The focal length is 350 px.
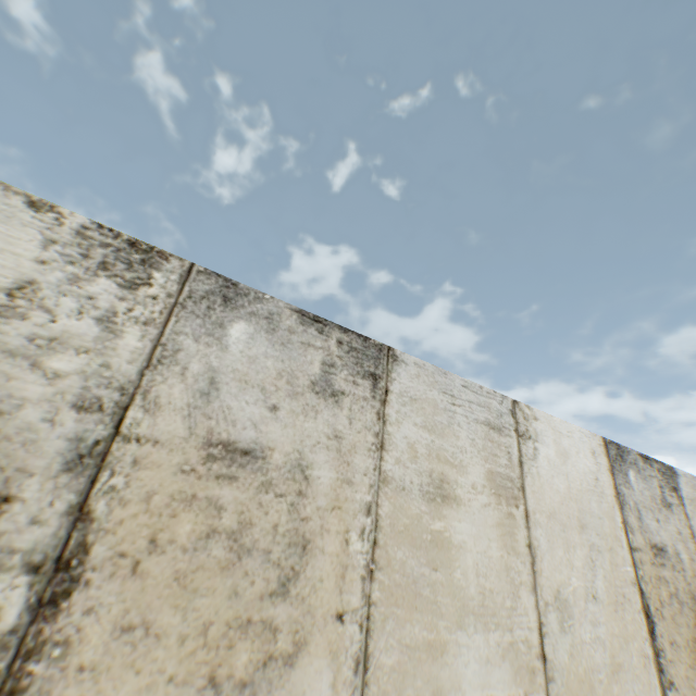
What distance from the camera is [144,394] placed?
1447 millimetres

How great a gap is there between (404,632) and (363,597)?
0.89 ft

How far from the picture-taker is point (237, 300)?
182 centimetres

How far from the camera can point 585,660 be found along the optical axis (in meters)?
2.12

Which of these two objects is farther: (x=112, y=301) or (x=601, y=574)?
(x=601, y=574)

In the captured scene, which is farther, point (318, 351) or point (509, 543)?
point (509, 543)

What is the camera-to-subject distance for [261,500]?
1.53 m

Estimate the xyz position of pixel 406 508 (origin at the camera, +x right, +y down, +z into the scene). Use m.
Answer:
(0.31, 0.87, 1.88)

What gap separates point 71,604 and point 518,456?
2.53m

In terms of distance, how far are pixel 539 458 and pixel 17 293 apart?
319 centimetres

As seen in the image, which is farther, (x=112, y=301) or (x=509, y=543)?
(x=509, y=543)

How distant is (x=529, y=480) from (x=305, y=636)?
1813mm

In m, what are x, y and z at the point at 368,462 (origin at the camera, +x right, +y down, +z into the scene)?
(0.11, 0.61, 1.86)

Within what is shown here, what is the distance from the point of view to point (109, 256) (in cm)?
158

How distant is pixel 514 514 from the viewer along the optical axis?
7.46 feet

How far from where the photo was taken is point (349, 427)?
6.18 feet

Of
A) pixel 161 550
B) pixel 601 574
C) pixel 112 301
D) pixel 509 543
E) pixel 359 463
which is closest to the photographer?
pixel 161 550

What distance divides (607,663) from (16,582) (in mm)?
3167

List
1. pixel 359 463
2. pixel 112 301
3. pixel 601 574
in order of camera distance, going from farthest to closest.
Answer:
1. pixel 601 574
2. pixel 359 463
3. pixel 112 301

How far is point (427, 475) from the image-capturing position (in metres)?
2.03

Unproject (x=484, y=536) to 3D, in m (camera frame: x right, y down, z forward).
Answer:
(0.82, 1.13, 2.08)

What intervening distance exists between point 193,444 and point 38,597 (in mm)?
621

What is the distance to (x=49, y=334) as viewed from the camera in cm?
136
